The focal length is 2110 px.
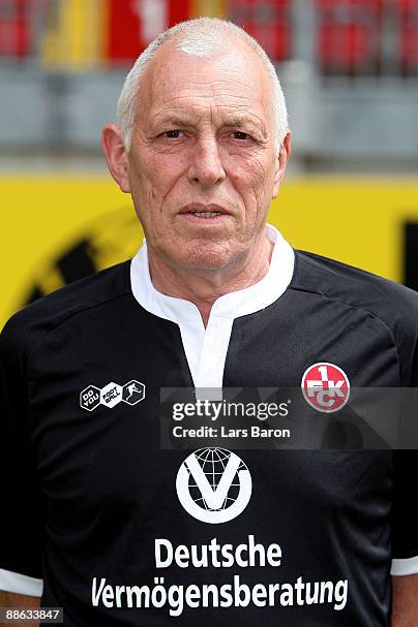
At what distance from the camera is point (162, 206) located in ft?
12.9

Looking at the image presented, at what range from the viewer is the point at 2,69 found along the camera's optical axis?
524 inches

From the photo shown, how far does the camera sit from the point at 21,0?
1550cm

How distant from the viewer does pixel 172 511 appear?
3.84 m

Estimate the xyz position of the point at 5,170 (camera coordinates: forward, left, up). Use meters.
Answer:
(13.06, 1.26, 0.89)

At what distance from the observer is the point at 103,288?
4282mm

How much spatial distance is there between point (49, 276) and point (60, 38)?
5170 millimetres

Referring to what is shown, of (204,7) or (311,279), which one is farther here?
(204,7)

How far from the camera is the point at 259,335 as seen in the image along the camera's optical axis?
4.04 metres

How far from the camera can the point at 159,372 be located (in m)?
4.00

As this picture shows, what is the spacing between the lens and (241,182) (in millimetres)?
3878

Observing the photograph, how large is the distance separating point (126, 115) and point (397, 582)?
1.05 meters

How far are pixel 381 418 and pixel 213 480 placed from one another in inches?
13.8

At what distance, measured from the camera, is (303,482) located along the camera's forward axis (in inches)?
151

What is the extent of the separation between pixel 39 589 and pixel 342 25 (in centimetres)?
1183

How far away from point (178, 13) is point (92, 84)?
2.23 metres

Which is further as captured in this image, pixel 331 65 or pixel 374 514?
pixel 331 65

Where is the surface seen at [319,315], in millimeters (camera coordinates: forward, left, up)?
(4078, -213, -4)

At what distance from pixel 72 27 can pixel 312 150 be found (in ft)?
8.63

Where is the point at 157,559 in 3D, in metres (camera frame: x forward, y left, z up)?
(3.82, 0.09, -0.45)
